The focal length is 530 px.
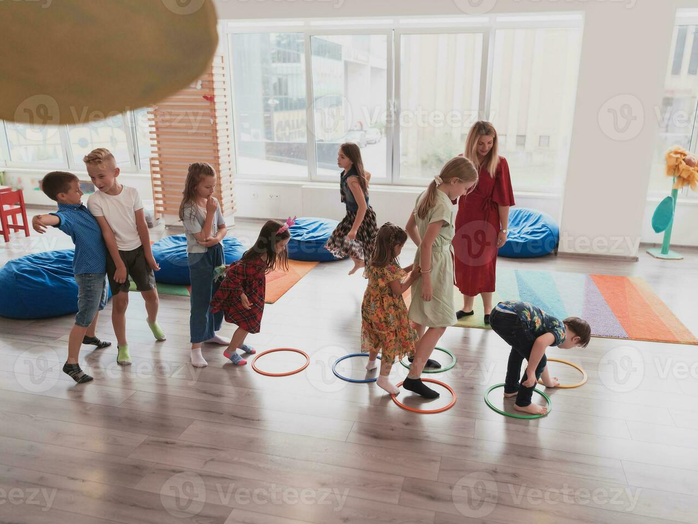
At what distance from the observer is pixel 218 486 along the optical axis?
2374mm

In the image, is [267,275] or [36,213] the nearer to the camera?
[267,275]

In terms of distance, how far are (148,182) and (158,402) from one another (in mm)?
5700

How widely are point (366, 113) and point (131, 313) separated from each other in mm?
4132

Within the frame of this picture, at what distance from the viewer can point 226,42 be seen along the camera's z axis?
7.06 metres

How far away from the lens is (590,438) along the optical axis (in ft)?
8.77

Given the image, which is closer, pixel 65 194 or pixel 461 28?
pixel 65 194

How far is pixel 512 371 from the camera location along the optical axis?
9.76ft

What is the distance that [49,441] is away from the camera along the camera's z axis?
2.70m

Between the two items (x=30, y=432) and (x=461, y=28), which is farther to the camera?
(x=461, y=28)

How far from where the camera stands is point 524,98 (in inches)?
251

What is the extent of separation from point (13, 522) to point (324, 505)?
1259 millimetres

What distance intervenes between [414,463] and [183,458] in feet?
3.65

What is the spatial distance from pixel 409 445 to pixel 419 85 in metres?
5.19

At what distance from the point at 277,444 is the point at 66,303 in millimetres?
2492

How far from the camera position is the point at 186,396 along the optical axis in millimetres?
3099

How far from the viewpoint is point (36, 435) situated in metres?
2.76

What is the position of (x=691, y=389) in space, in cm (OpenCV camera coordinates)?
(208, 77, 312)

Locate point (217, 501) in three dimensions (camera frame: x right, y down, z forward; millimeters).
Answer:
(-563, 1029, 2289)

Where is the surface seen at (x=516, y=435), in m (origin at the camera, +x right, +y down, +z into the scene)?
(0.87, 0.90, 2.71)

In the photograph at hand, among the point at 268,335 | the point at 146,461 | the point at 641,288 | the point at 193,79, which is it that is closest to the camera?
the point at 193,79

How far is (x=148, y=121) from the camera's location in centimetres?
717

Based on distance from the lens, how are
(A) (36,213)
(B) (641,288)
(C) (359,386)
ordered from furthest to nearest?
(A) (36,213) → (B) (641,288) → (C) (359,386)
